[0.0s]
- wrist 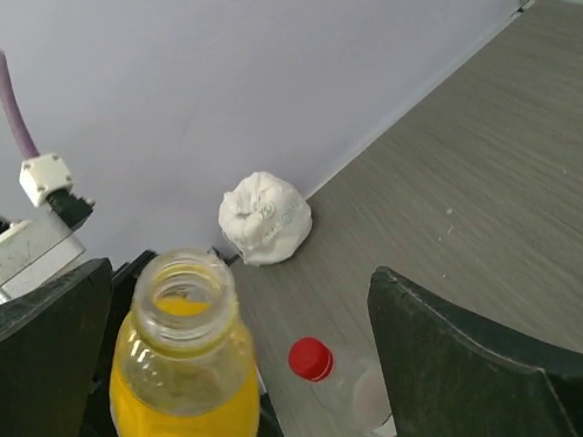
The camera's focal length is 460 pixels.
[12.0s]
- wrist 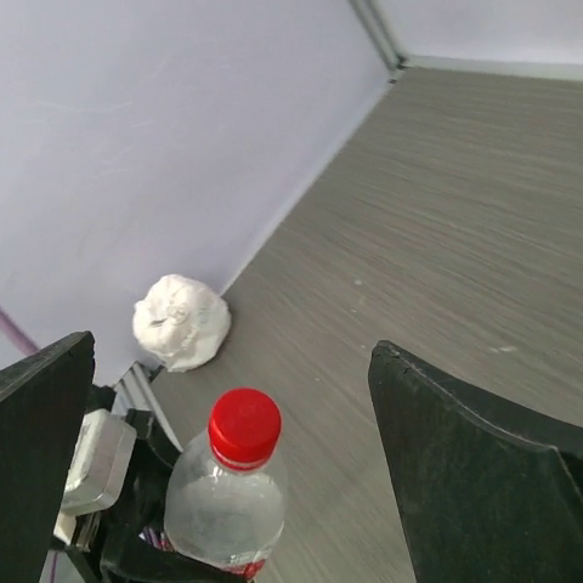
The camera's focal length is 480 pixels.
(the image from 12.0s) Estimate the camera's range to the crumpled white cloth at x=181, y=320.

0.712 m

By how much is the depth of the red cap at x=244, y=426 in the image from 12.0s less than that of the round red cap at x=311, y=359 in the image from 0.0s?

0.151 m

